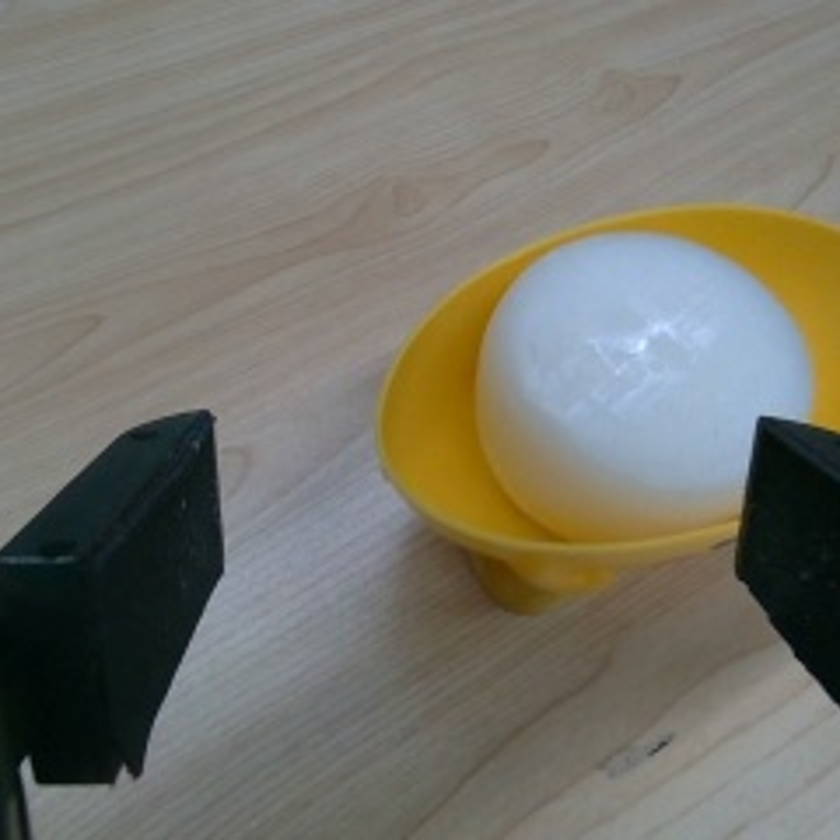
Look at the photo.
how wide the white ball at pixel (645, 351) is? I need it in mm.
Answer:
63 mm
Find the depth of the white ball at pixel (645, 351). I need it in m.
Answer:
0.143 m
